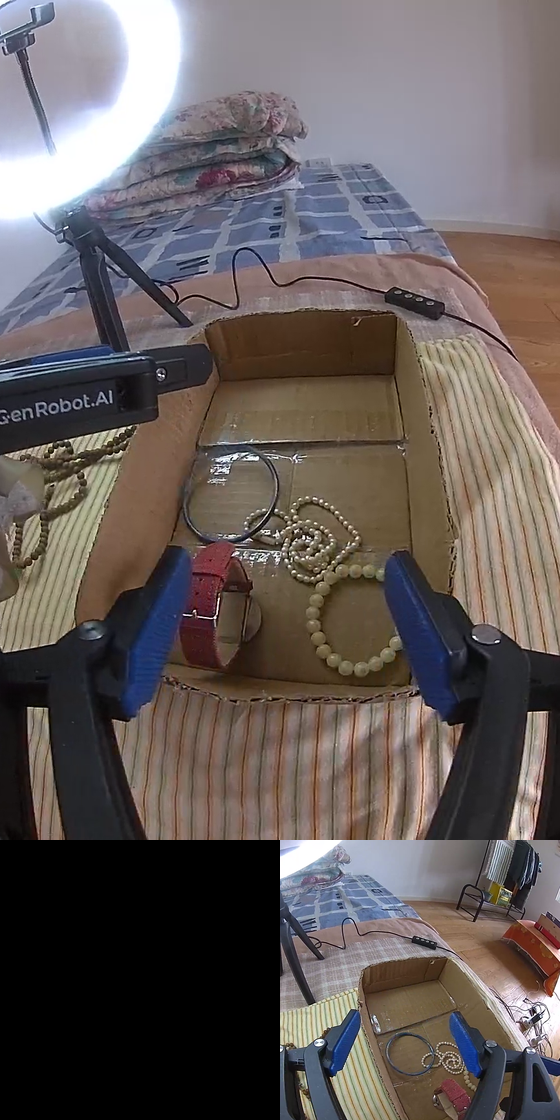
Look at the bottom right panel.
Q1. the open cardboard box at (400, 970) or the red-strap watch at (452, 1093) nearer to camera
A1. The red-strap watch is the nearer one.

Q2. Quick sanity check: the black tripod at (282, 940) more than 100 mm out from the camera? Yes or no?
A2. Yes.

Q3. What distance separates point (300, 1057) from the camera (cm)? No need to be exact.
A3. Estimated at 6 cm.

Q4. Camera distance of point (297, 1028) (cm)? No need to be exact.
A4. It's roughly 18 cm from the lens.

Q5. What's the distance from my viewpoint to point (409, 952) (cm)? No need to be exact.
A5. About 37 cm.

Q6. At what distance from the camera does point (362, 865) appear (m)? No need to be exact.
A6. Roughly 1.05 m.

